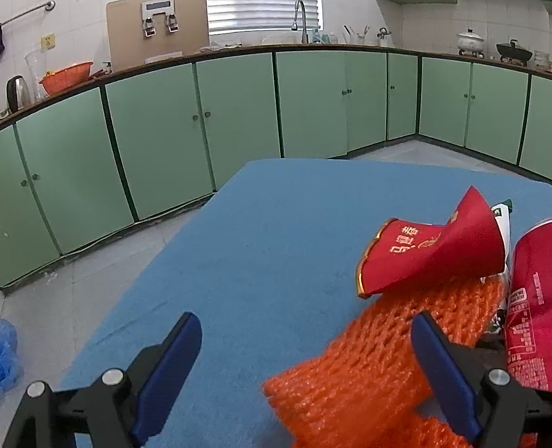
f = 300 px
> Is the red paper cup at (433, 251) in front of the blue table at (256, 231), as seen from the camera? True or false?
True.
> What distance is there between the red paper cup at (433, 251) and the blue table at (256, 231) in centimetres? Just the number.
22.7
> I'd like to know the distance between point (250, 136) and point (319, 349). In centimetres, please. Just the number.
150.4
